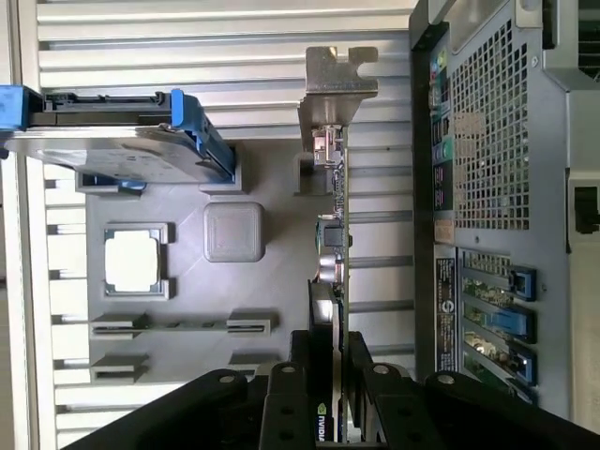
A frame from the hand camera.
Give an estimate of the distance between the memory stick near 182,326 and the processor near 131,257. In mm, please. 71 mm
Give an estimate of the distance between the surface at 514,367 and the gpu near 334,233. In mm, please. 123 mm
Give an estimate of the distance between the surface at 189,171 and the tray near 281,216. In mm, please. 91 mm
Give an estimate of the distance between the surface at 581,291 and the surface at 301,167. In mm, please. 190 mm
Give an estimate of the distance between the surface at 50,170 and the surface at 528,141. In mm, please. 358 mm
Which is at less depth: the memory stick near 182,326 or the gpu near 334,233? the gpu
